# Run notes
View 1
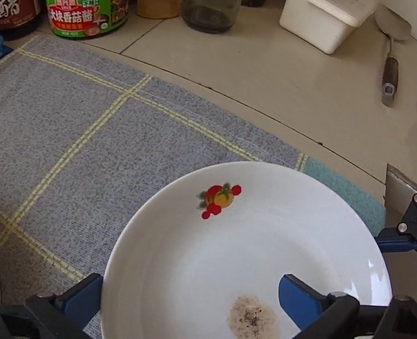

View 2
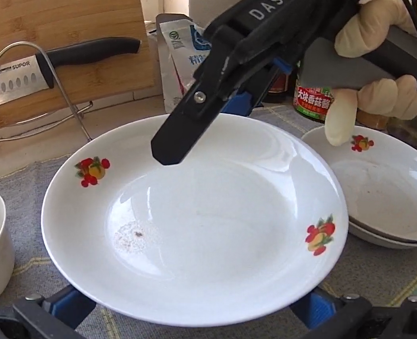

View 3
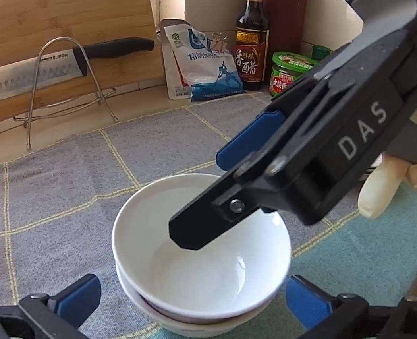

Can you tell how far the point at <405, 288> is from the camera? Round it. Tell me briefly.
9 inches, roughly.
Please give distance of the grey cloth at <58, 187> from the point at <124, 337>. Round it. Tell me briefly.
Somewhere around 8 inches.
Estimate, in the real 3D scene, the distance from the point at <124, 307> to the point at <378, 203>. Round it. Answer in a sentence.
That's roughly 7 inches.
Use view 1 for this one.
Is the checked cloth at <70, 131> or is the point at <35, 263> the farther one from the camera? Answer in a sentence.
The checked cloth at <70, 131> lies farther out.
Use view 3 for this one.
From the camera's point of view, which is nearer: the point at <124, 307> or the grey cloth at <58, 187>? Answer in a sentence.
The point at <124, 307> is nearer the lens.
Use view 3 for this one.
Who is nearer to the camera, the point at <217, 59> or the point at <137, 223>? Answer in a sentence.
The point at <137, 223> sits closer.
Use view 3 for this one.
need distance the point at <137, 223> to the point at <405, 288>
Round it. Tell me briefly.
Best guess: 10 inches.
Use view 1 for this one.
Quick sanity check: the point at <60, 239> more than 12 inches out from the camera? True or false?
false
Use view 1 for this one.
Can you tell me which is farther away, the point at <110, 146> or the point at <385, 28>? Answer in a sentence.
The point at <385, 28> is the farther one.
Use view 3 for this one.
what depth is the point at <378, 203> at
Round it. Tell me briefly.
Looks like 6 inches.
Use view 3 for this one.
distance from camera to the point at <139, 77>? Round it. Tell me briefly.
About 18 inches from the camera.
